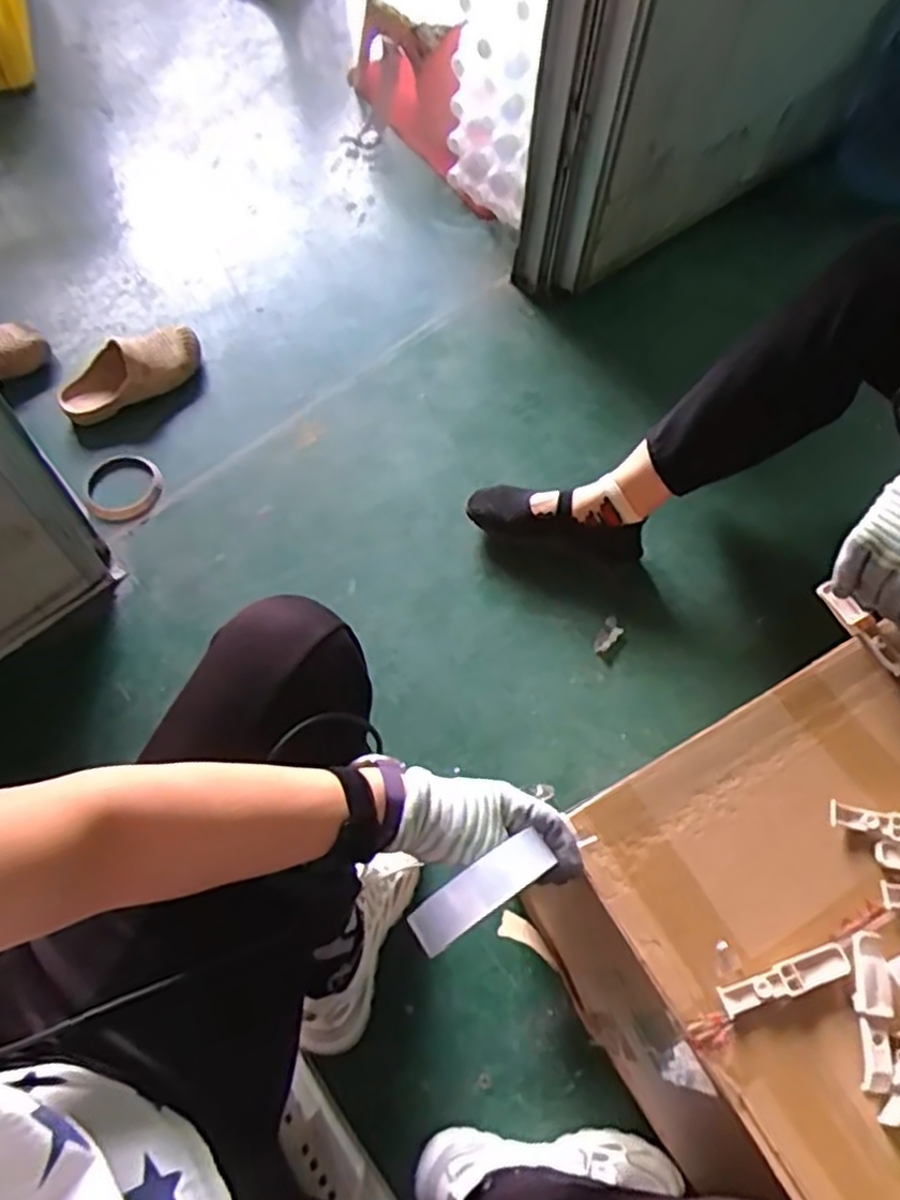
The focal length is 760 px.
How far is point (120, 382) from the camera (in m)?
1.21
